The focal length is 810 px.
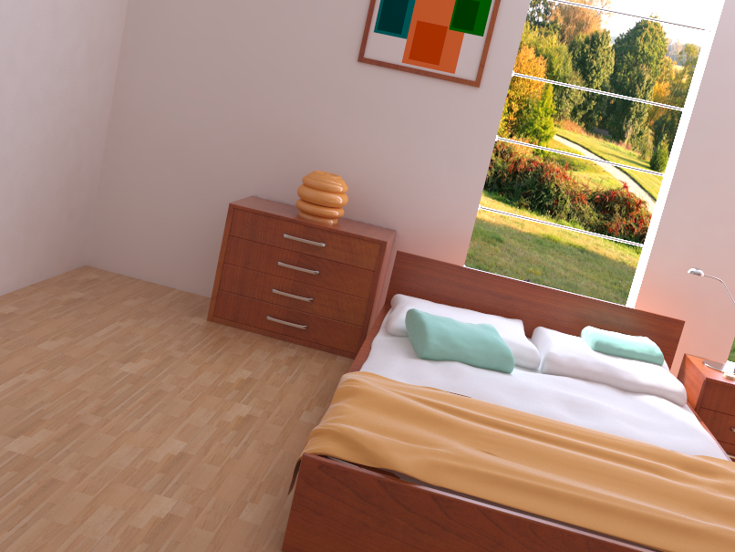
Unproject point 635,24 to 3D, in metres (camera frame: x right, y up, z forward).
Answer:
(1.95, 1.84, 5.91)

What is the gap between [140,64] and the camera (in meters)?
4.34

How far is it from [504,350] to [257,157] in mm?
1798

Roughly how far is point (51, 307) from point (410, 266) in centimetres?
175

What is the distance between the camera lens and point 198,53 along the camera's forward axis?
4.29m

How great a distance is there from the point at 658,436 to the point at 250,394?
5.18 feet

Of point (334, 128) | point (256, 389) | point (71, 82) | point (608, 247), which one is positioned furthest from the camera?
point (608, 247)

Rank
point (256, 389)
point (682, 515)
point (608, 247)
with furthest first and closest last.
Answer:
point (608, 247)
point (256, 389)
point (682, 515)

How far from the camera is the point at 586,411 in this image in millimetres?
3100

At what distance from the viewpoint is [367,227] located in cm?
421

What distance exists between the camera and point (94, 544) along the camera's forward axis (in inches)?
83.2

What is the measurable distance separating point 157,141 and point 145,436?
2.14 meters

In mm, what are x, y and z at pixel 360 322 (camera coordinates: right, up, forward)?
(-35, -230, 4020)

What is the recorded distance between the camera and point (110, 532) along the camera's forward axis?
7.16 ft

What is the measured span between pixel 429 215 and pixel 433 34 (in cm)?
93

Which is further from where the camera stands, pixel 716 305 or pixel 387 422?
pixel 716 305

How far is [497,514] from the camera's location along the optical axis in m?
2.18

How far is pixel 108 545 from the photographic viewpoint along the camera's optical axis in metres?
2.13

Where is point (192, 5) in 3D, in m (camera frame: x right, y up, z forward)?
(-0.93, 1.44, 4.24)

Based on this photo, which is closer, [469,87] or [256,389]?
[256,389]

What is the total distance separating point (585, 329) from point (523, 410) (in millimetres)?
1049

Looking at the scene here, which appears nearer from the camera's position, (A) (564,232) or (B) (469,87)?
(B) (469,87)

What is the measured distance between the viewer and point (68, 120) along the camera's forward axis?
13.1ft
